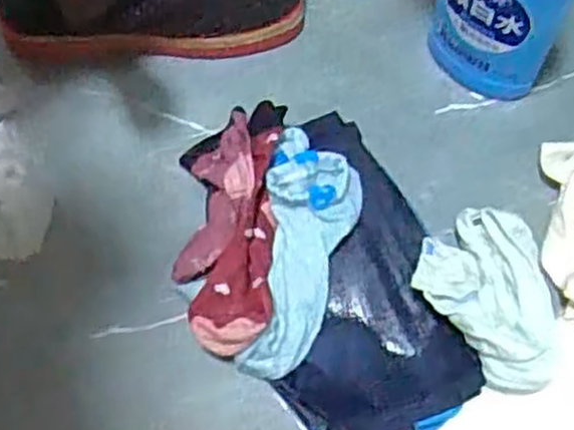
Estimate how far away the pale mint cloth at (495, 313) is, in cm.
50.1
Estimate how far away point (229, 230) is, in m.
0.497
